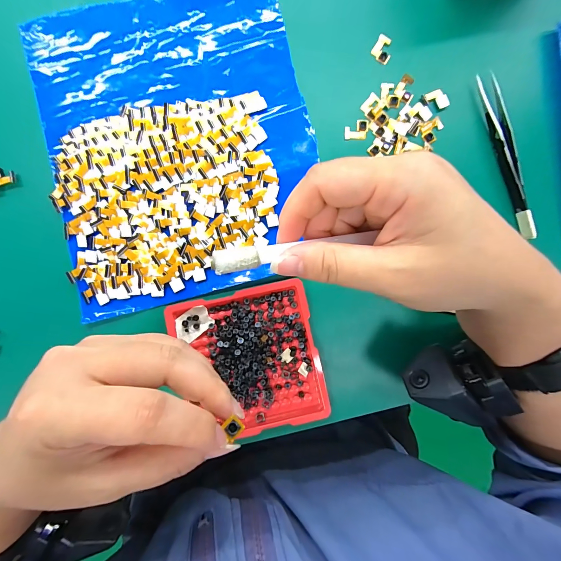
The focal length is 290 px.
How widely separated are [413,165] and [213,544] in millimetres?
247

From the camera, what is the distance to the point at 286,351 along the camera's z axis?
21.3 centimetres

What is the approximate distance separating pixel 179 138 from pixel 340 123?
121mm

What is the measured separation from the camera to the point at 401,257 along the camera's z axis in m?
0.119

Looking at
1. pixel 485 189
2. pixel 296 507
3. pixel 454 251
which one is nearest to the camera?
pixel 454 251

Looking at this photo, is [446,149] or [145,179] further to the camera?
[446,149]

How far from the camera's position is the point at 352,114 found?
0.223m

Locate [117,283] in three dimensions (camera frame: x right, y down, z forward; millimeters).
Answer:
(-117, 2, 209)

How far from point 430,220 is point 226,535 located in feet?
0.732

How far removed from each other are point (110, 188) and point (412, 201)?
208 mm

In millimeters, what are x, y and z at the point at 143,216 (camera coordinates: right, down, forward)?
(-101, -47, 216)

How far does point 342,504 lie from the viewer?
0.712 feet

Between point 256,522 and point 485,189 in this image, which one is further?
point 485,189

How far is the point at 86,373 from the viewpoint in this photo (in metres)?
0.119

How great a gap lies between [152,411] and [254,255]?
7.4 centimetres

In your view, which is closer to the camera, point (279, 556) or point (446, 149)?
point (279, 556)

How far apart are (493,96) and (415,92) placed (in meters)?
0.059

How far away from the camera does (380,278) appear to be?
0.122 meters

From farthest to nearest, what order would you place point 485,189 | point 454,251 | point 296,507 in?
point 485,189
point 296,507
point 454,251

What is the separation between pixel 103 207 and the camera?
0.215 meters

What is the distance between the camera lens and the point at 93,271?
21.0cm

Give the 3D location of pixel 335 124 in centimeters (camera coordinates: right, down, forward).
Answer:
(4.2, -11.9, 22.2)

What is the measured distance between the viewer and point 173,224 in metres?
0.215
